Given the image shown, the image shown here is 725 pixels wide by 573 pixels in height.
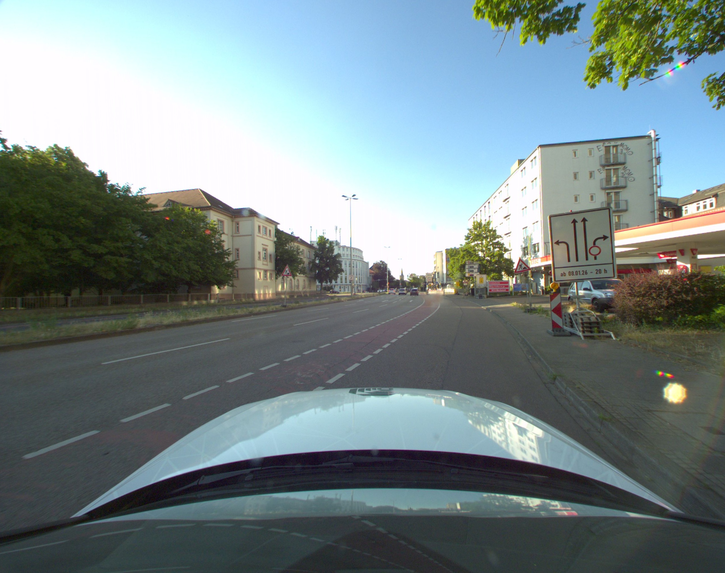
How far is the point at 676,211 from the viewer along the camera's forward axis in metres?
56.1

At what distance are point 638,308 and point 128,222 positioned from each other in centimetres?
3031

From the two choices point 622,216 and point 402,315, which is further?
point 622,216

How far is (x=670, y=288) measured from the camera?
23.4ft

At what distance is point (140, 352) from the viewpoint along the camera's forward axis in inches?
252

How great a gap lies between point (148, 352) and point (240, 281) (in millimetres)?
36978

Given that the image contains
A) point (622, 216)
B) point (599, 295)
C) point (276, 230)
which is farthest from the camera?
point (276, 230)

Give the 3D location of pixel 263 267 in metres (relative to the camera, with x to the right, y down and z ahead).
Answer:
(-16.32, -2.68, 42.44)

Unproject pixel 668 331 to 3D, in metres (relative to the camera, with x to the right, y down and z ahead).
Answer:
(7.31, 1.11, 6.58)

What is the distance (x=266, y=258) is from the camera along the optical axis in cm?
4359

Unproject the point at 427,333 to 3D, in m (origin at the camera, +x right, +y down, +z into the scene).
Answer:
(2.01, 1.60, 9.04)

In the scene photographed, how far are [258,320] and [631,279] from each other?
13764mm

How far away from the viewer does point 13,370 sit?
16.4ft

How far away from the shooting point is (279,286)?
5507cm

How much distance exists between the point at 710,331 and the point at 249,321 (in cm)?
1452

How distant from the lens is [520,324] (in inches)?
407

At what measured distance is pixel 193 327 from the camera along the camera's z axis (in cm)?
1044

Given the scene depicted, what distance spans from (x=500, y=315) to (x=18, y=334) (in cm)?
1760

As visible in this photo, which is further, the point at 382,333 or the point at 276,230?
the point at 276,230

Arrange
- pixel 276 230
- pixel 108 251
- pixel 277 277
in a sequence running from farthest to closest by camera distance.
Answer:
pixel 277 277 → pixel 276 230 → pixel 108 251

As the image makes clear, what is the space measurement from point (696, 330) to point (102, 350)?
46.6 ft

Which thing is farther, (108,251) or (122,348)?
(108,251)

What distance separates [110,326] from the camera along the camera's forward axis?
8.75 metres
